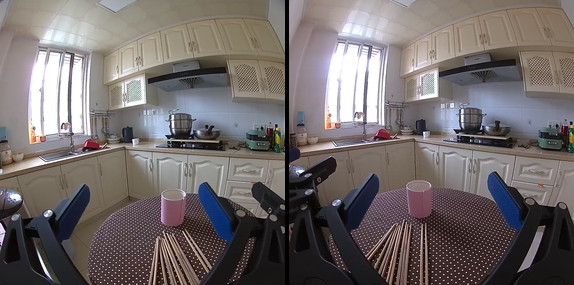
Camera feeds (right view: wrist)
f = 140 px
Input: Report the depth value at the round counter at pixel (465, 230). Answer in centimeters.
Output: 33.6 cm from the camera.
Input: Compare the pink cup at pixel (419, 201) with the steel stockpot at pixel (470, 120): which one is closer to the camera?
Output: The pink cup is closest.
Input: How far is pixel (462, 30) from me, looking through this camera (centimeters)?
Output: Its depth is about 118.5 cm.
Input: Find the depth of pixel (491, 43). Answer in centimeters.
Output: I'd say 100.9 cm.
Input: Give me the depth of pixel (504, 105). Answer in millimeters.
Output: The depth is 1432 mm.
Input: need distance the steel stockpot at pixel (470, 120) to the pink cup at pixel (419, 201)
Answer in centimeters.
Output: They're about 120.2 cm apart.
